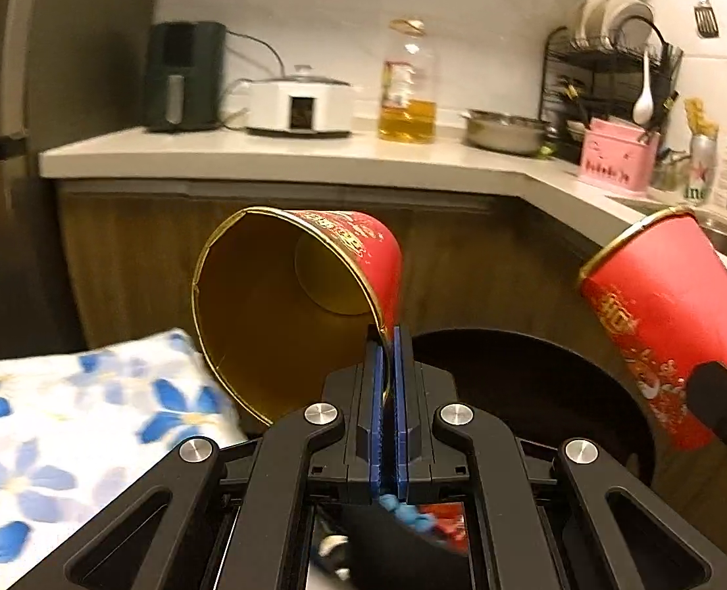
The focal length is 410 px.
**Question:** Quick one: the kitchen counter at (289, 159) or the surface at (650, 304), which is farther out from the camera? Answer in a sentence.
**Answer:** Comparing the surface at (650, 304) with the kitchen counter at (289, 159), the object at greater depth is the kitchen counter at (289, 159).

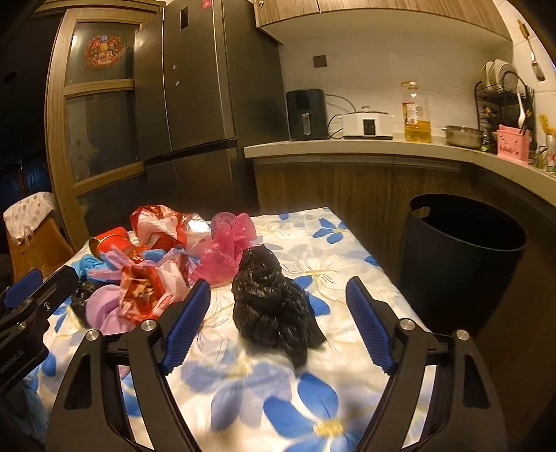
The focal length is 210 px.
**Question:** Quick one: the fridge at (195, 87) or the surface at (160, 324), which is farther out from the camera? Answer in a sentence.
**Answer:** Comparing the surface at (160, 324) with the fridge at (195, 87), the object at greater depth is the fridge at (195, 87).

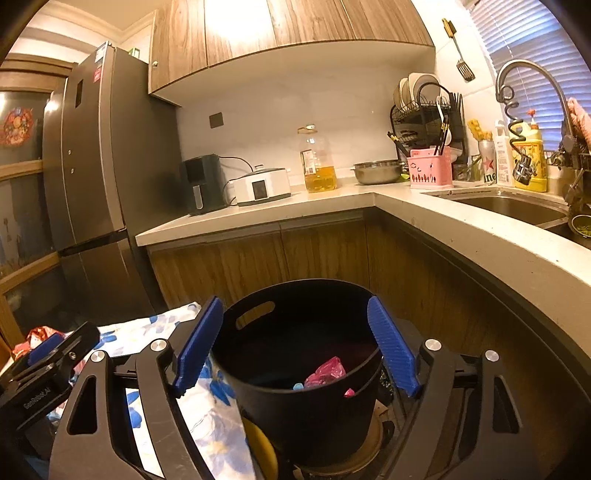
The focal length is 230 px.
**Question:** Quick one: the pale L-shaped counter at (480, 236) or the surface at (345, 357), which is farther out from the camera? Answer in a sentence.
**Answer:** Comparing the surface at (345, 357) with the pale L-shaped counter at (480, 236), the object at greater depth is the surface at (345, 357).

